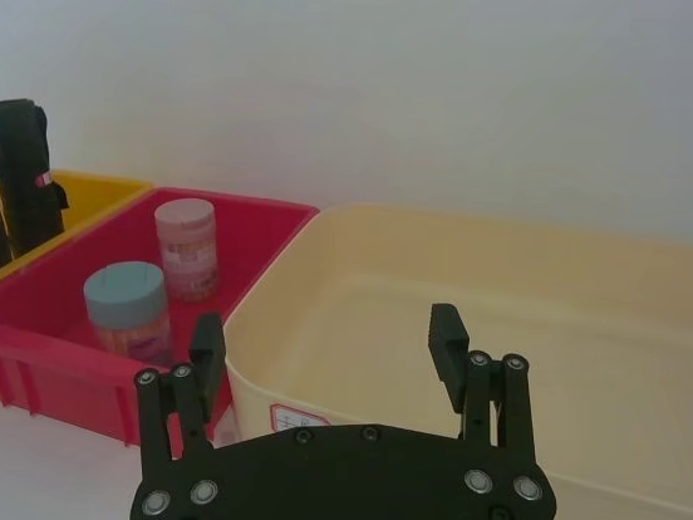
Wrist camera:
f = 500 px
Of the pale lid and the red plastic bin, the one sitting further away is the pale lid.
